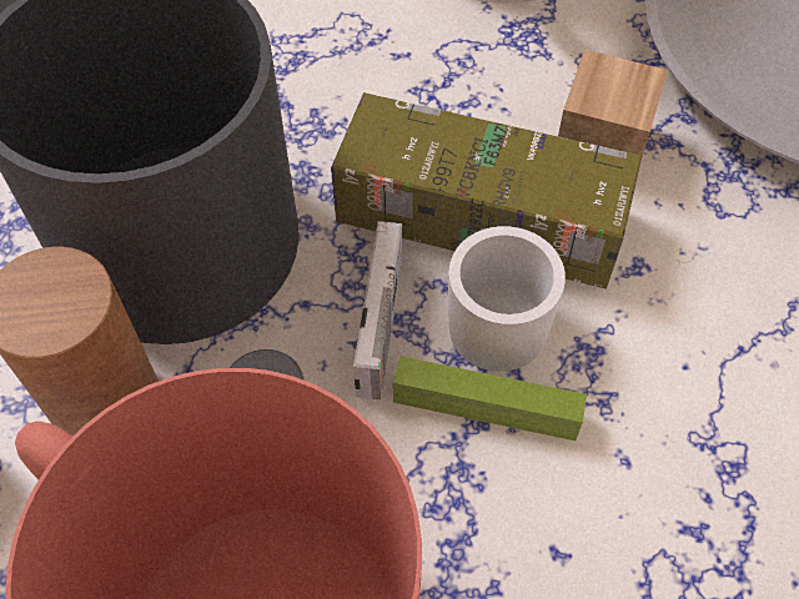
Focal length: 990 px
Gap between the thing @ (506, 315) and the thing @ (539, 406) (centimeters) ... 0.8
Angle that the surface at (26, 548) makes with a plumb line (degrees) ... 0
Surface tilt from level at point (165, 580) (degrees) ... 0
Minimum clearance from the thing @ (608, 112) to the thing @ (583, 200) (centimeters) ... 1.2
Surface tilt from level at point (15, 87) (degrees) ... 90
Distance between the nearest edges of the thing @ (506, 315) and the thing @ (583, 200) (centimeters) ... 0.8
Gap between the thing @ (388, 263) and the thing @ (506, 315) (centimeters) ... 1.8
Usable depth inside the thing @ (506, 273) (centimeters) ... 2.9
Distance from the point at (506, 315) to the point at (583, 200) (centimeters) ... 5.4
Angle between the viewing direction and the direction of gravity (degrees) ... 31
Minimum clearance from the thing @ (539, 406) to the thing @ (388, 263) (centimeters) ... 0.4
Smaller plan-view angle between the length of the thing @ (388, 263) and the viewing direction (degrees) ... 8
